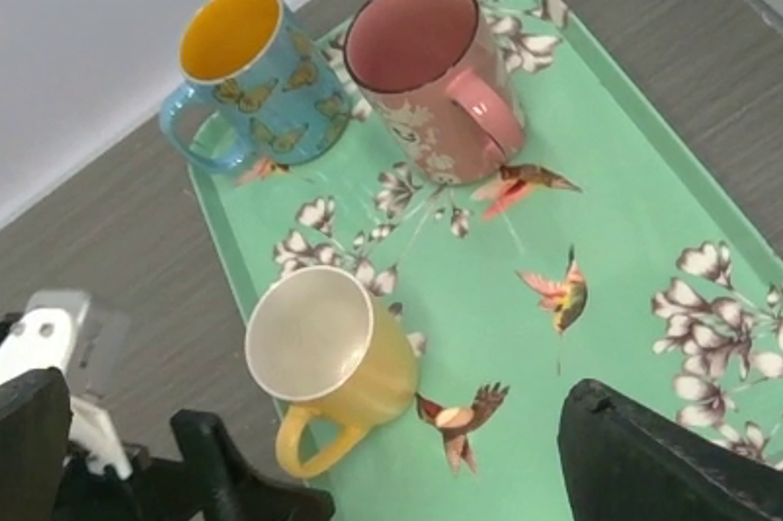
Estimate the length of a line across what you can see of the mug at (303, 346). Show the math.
Actual size: about 10.1 cm
Opposite edges: (265, 296), (368, 431)
Size in the image = sqrt((368 - 265)^2 + (431 - 296)^2) = 170 px
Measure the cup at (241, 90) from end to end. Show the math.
Actual size: about 12.7 cm
Opposite edges: (190, 22), (295, 163)
Size in the image = sqrt((295 - 190)^2 + (163 - 22)^2) = 176 px
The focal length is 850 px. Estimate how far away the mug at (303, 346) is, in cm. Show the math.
Depth = focal length * actual size / size in the image = 850 * 10.1 / 170 = 50.5 cm
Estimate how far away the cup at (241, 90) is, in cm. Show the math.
Depth = focal length * actual size / size in the image = 850 * 12.7 / 176 = 61.3 cm
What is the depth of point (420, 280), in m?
0.57
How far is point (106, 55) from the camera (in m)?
0.73
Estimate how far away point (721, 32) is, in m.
0.55
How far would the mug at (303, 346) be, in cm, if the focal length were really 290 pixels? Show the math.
Depth = focal length * actual size / size in the image = 290 * 10.1 / 170 = 17.2 cm
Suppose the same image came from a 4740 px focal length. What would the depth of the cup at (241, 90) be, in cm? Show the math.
Depth = focal length * actual size / size in the image = 4740 * 12.7 / 176 = 342.0 cm
